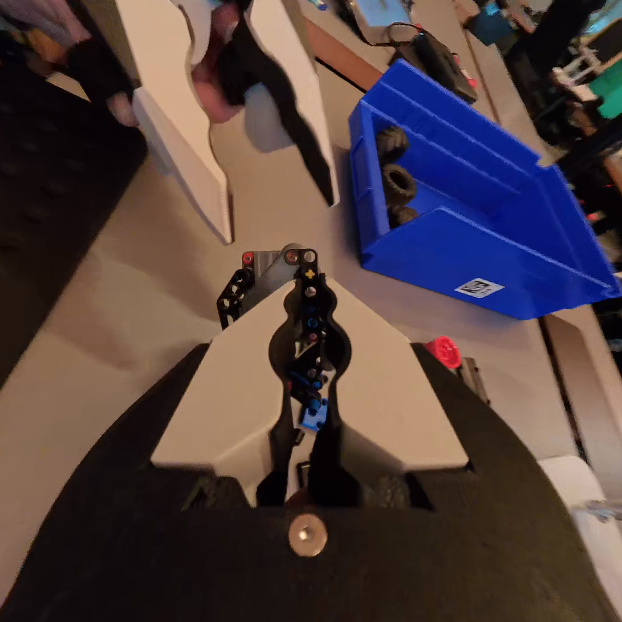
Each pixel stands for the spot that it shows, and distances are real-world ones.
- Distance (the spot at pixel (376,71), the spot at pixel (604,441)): 0.58 m
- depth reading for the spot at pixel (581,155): 0.78 m
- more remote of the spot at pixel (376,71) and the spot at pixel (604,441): The spot at pixel (376,71)
